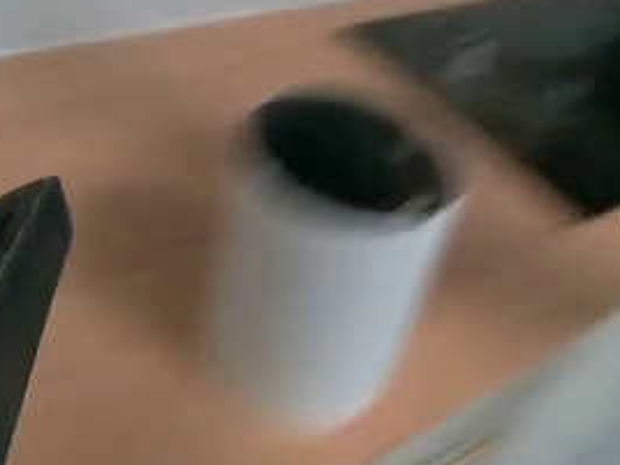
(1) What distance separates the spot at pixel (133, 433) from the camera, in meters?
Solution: Looks like 0.516 meters.
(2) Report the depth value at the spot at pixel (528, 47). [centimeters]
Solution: The camera is 112.6 centimeters from the spot at pixel (528, 47).
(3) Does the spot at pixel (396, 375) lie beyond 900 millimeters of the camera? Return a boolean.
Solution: False
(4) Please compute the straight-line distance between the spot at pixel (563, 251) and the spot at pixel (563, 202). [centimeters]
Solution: Straight line: 8.5 centimeters.
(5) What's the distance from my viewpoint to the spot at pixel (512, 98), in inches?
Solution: That's 39.1 inches.
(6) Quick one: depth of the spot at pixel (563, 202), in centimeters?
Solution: The spot at pixel (563, 202) sits about 84.6 centimeters away.
